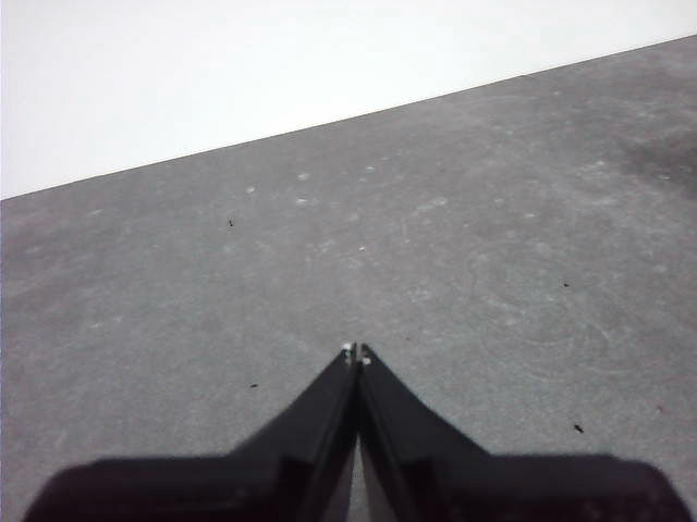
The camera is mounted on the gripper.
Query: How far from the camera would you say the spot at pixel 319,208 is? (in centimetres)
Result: About 52 centimetres from the camera.
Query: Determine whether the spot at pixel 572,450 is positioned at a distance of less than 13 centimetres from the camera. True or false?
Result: False
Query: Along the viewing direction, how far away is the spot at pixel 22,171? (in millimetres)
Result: Somewhere near 692 millimetres.
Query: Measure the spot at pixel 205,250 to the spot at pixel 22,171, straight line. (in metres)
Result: My estimate is 0.41 metres.
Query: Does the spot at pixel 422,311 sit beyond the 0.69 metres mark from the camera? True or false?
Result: False
